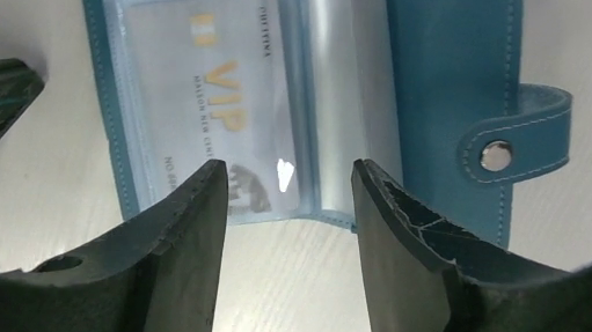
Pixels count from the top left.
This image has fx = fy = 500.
The left/right gap between the gripper fingers and the card holder at pixel (380, 75) measures three centimetres to the right.
Counting only the direction the gripper points, the card holder at pixel (380, 75) is ahead of the jaw tips by four centimetres.
